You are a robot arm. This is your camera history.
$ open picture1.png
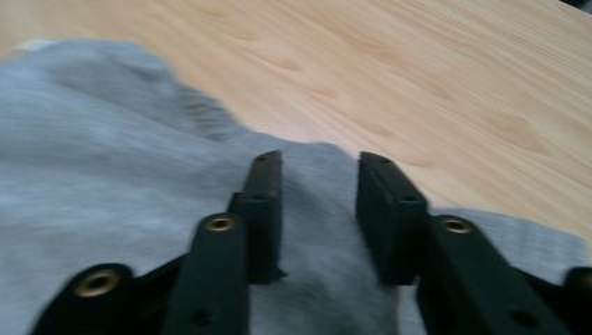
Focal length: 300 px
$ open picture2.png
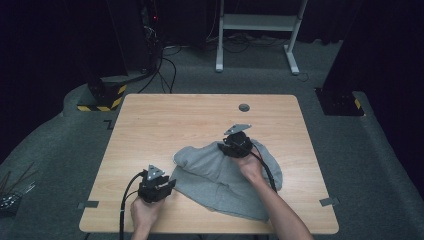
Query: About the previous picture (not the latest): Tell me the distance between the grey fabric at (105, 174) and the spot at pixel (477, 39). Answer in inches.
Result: 11.5 inches
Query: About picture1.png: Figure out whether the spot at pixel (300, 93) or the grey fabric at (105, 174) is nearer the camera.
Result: The grey fabric at (105, 174)
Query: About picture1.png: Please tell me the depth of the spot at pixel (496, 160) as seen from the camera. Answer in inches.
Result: 7.7 inches
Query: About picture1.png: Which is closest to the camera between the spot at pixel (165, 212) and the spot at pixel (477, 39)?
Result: The spot at pixel (165, 212)
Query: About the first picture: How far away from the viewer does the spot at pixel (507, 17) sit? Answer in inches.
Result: 10.5 inches
